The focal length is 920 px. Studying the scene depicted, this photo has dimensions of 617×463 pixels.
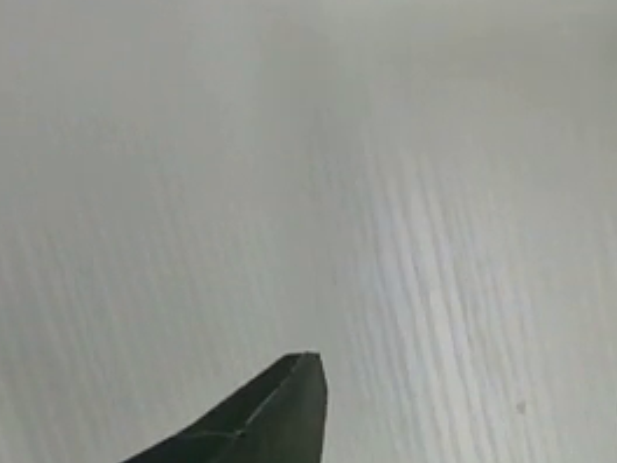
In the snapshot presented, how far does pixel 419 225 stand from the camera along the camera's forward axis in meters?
0.261

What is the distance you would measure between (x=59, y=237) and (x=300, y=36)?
82 millimetres

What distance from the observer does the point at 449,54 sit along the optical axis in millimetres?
265

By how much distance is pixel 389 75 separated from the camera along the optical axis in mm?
260

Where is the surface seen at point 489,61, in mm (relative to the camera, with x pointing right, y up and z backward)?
(54, 50, -267)

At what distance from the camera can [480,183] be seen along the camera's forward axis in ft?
0.871

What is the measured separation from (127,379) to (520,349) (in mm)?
111

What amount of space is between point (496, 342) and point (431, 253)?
34 mm

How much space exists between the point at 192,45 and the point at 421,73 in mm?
64

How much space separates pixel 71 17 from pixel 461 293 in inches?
5.00

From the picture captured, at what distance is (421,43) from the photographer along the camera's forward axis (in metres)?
0.263

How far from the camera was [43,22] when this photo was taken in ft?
0.795

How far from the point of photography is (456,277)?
0.263 meters

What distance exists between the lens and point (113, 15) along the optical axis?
0.807 ft

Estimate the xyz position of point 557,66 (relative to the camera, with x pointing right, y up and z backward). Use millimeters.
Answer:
(76, 50, -272)

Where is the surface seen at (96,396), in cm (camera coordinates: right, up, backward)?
(-5.3, -4.2, -24.2)

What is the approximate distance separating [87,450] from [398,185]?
0.354ft

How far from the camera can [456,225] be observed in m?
0.263
